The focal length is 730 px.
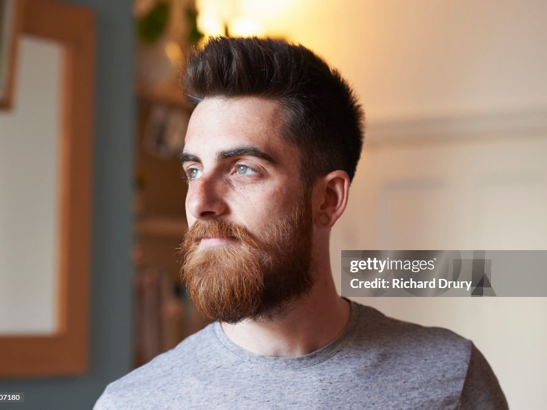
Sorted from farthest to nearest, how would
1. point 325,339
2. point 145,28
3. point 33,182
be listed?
point 145,28, point 33,182, point 325,339

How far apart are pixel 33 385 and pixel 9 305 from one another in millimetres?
239

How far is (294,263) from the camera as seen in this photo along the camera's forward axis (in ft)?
3.73

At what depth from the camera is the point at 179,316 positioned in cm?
305

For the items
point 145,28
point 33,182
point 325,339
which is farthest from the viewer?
point 145,28

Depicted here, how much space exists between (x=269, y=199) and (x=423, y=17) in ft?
7.96

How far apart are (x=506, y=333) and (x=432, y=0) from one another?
149 centimetres

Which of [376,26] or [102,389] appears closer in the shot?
[102,389]

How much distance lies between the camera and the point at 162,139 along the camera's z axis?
126 inches

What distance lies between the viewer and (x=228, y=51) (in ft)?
3.96

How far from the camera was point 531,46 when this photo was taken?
3036mm

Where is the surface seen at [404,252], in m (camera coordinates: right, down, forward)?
(0.26, 0.09, 1.45)

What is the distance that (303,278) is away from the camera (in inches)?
45.4

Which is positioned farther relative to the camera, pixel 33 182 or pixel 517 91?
pixel 517 91

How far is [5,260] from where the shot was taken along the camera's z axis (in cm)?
203

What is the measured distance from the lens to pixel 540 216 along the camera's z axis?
9.77 ft

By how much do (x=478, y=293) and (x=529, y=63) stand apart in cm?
186

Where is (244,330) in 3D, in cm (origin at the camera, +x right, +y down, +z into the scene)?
(-5, 20, 118)

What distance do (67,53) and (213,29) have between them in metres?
1.36

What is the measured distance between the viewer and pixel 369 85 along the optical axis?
3.39 m

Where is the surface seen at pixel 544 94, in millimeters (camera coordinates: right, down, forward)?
(1117, -456, 3008)

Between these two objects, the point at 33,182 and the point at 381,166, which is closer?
the point at 33,182

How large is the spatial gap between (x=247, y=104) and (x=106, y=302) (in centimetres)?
131
